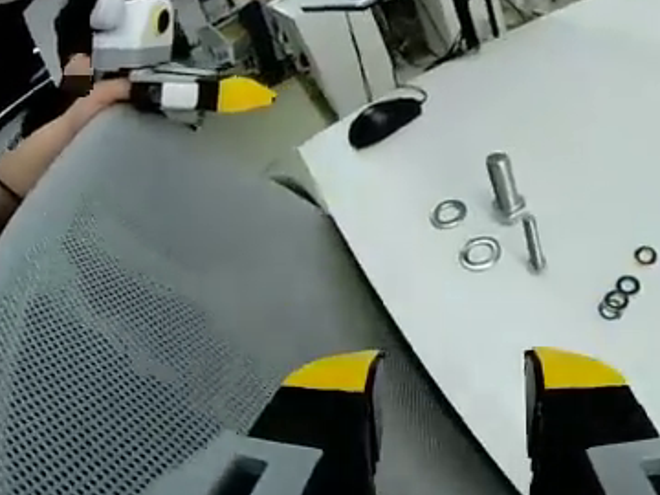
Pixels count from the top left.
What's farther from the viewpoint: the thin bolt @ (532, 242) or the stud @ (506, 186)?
stud
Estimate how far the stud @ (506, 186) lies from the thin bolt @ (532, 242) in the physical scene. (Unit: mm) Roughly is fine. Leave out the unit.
61
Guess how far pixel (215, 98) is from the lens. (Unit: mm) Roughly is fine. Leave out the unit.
301
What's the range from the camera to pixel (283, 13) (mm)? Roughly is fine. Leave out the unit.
2215
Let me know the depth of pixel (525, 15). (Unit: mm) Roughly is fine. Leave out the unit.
1875
